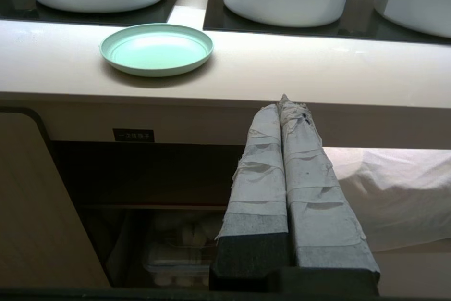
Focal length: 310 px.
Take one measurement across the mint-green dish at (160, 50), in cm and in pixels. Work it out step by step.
Actual size ≈ 19.6 cm
Edges: (100, 50), (213, 50)
Size in the image = 213 − 100 = 113 px
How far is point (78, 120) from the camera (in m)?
0.505
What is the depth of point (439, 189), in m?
0.804
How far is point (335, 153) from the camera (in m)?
0.817
